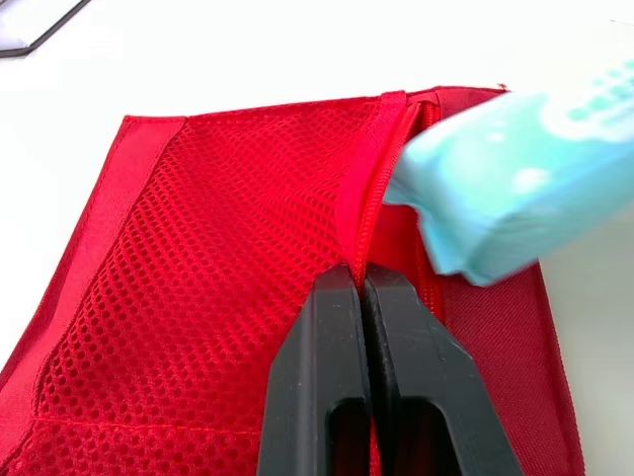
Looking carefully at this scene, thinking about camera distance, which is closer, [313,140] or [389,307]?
[389,307]

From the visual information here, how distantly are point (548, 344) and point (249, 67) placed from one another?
0.692ft

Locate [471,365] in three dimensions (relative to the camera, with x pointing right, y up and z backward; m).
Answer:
(0.024, -0.019, -0.060)

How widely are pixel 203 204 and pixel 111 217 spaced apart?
0.044 m

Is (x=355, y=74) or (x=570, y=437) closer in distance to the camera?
(x=570, y=437)

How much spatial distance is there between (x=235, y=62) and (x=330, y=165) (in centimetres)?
14.7

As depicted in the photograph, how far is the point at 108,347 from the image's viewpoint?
11.7 centimetres

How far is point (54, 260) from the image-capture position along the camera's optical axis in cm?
16.7

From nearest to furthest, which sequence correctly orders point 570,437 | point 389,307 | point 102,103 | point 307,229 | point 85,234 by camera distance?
1. point 389,307
2. point 570,437
3. point 307,229
4. point 85,234
5. point 102,103

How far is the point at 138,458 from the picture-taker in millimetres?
98

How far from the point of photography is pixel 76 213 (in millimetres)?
186

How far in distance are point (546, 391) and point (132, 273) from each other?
12.6 centimetres

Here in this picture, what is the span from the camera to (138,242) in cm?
14.0

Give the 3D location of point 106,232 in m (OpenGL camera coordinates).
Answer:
(-0.082, 0.002, -0.155)

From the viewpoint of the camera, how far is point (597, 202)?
0.091m

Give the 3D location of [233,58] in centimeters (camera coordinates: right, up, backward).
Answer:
(-5.2, 11.3, -24.8)

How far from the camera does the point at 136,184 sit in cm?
16.6

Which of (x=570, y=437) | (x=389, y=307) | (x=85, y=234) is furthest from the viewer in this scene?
(x=85, y=234)

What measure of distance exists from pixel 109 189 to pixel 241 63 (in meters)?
0.118

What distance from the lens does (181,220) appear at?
0.141 meters

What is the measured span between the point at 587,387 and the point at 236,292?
0.096 metres

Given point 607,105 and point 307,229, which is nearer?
point 607,105

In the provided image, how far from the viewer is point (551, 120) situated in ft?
0.299
